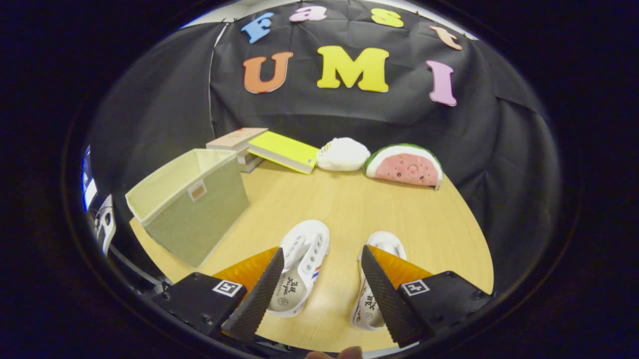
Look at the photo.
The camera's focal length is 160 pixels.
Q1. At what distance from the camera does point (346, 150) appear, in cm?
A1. 53.4

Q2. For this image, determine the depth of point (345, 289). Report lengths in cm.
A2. 19.6

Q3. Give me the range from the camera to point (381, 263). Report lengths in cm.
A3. 10.7

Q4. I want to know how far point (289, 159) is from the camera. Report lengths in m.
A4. 0.541

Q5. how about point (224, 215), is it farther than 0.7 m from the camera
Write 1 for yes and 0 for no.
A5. 0

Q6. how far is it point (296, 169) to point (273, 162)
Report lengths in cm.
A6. 16.0

